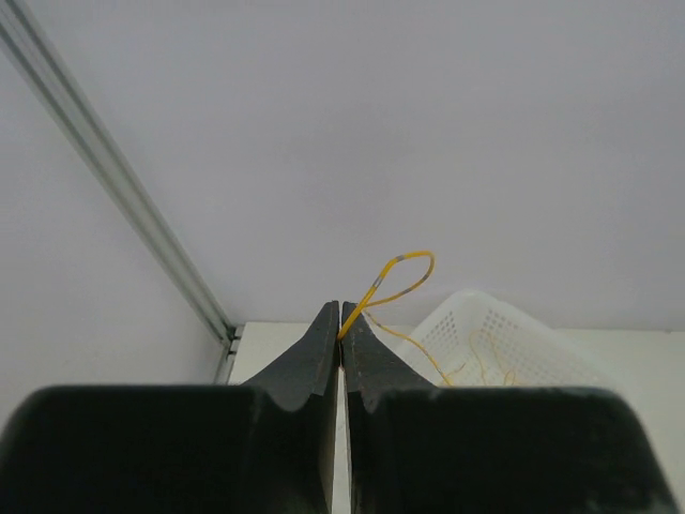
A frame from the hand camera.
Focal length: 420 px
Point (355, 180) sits 486 mm from the camera.
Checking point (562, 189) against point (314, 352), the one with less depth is point (314, 352).
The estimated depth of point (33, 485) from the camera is 30 mm.
